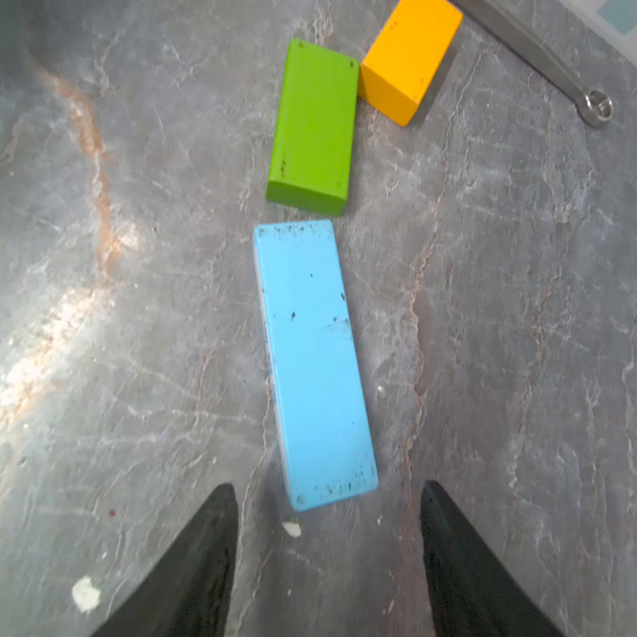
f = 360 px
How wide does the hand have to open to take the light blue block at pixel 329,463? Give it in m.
The light blue block at pixel 329,463 has a width of 0.029 m.

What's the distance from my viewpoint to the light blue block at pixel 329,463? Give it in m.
As far as I can tell, the light blue block at pixel 329,463 is 0.113 m from the camera.

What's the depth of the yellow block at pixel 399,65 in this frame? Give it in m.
From the viewpoint of this photo, the yellow block at pixel 399,65 is 0.153 m away.

